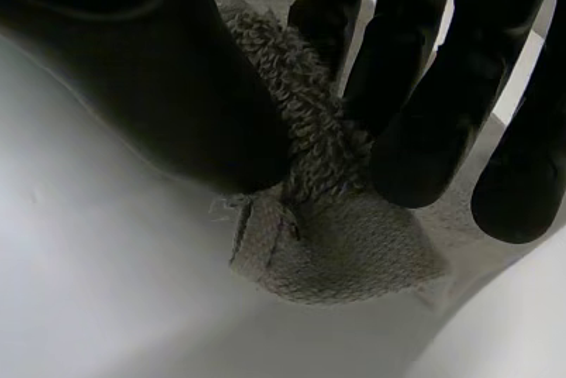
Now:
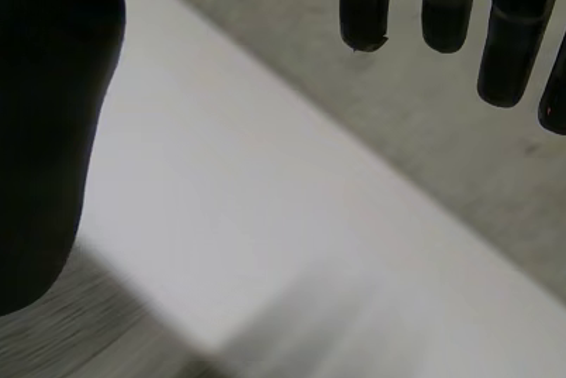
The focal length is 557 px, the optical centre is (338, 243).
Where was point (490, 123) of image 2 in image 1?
out of view
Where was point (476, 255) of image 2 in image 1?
out of view
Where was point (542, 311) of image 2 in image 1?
out of view
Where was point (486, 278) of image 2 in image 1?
out of view
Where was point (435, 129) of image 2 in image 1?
out of view
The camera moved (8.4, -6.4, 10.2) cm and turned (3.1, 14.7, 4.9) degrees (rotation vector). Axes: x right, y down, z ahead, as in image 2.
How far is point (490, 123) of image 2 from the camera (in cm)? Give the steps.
In image 1: out of view, so can't triangulate
Depth by eye ≈ 56.5 cm
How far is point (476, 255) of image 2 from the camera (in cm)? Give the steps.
In image 1: out of view, so can't triangulate
Depth by eye ≈ 57.0 cm
